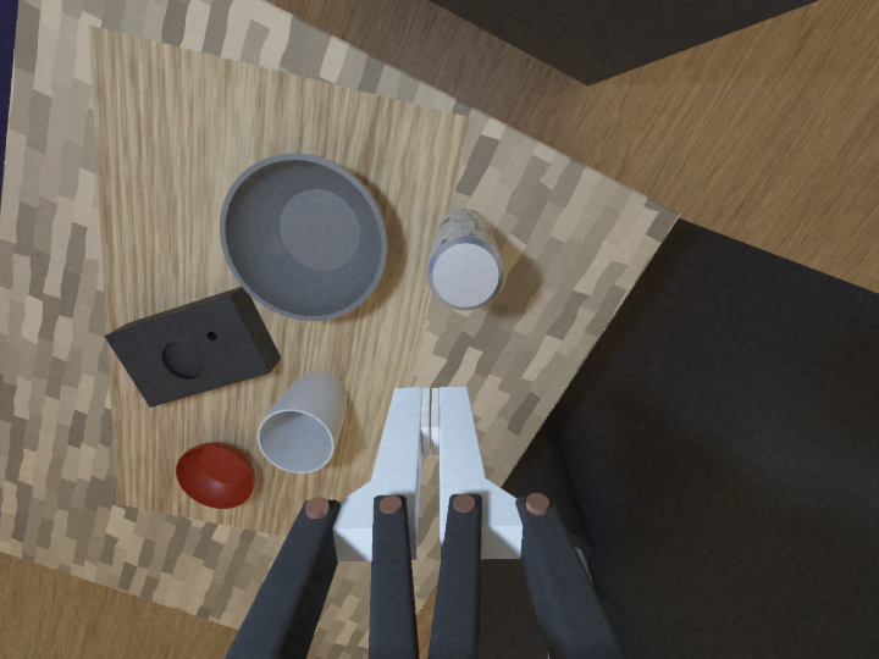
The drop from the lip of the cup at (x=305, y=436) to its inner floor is 8.3 cm.
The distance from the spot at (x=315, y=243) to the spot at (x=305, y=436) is 20.3 cm.
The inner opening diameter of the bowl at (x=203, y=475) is 8.5 cm.
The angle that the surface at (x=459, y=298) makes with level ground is 1°.
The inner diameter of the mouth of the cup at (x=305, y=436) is 6.8 cm.
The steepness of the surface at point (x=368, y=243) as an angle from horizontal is 44°.
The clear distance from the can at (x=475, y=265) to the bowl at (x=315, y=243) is 3.8 cm.
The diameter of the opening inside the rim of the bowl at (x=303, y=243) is 13.2 cm.
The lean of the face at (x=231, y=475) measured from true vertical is 90°.
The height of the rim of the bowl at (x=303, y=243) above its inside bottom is 5.2 cm.
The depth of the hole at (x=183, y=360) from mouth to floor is 0.7 cm.
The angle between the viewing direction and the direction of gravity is 23°.
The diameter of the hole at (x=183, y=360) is 4.3 cm.
